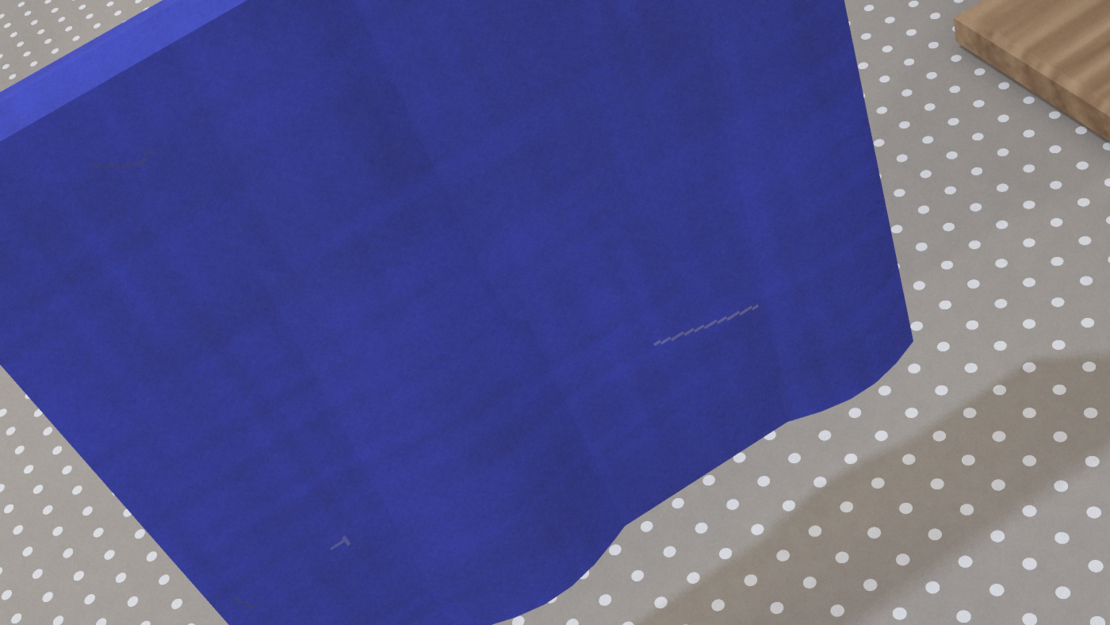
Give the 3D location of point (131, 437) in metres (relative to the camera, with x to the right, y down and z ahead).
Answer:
(-0.062, 0.018, 0.211)

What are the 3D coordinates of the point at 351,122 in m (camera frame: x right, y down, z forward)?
(-0.028, -0.026, 0.199)

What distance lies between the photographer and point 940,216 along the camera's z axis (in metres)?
0.35

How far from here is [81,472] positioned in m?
0.37

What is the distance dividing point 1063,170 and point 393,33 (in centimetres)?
21.0

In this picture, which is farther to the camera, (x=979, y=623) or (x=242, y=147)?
(x=979, y=623)

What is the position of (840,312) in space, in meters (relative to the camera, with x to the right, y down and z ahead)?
(0.053, 0.000, 0.266)

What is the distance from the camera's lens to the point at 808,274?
0.845ft

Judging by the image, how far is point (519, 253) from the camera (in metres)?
0.23

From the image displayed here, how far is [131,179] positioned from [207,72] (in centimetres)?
1.7

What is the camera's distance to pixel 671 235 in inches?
9.43

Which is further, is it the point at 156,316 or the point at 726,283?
the point at 726,283

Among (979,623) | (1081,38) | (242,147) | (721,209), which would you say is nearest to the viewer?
(242,147)

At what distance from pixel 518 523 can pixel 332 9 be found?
0.342 ft

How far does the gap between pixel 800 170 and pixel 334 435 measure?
0.292 feet

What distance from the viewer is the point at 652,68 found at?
219mm

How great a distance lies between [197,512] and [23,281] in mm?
52

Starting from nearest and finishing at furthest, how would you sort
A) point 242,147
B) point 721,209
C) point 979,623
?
1. point 242,147
2. point 721,209
3. point 979,623

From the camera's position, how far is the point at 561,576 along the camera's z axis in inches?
10.56

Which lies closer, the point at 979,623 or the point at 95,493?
the point at 979,623

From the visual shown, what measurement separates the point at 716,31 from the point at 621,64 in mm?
16

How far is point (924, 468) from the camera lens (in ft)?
1.00

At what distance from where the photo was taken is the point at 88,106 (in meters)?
0.18
